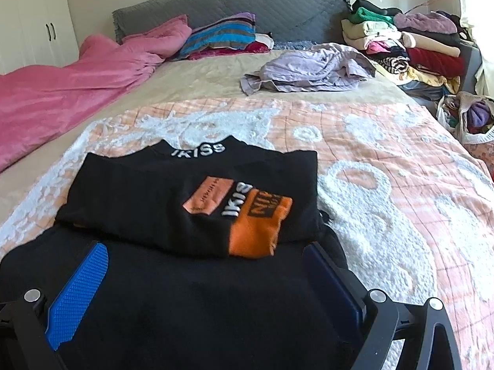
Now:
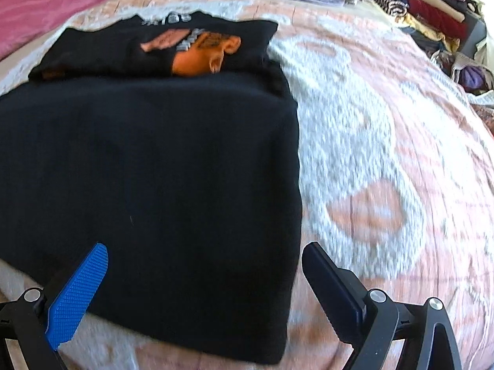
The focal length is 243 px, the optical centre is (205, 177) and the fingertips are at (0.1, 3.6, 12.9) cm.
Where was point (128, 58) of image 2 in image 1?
[173, 228]
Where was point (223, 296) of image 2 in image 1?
out of view
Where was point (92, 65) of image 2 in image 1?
[131, 230]
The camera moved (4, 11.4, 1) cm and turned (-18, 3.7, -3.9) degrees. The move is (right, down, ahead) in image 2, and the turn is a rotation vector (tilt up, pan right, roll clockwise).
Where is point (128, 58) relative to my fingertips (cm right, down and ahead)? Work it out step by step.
In image 1: (173, 228)
Lens distortion: too large to triangulate
Estimated depth ≈ 25.6 cm
Right of the camera ≈ -9.2 cm
Down from the camera ≈ -14.4 cm
Offset = (right, down, depth) − fingertips = (-9.2, -14.4, 25.6) − (0.1, 3.6, 12.9) = (-9.3, -18.0, 12.7) cm
Is that point where the fingertips would close? no
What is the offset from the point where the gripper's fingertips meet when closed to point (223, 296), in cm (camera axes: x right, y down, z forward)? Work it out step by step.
In image 1: out of view, so can't triangulate
Estimated depth ≈ 11.8 cm
Right of the camera ≈ 1.0 cm
Down from the camera ≈ 6.3 cm
Offset = (right, down, depth) − fingertips = (1.0, 6.3, 11.8) − (0.1, 3.6, 12.9) = (0.9, 2.7, -1.1) cm
Is that point where the fingertips would close? no
